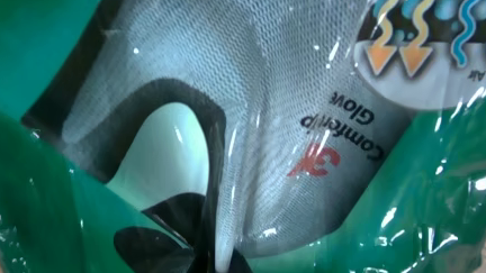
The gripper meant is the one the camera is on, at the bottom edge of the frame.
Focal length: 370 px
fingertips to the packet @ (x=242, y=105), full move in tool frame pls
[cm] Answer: Expressed in the hand's own frame, the displacement to the packet is 0.5cm to the right, 4.3cm up and 0.8cm forward.
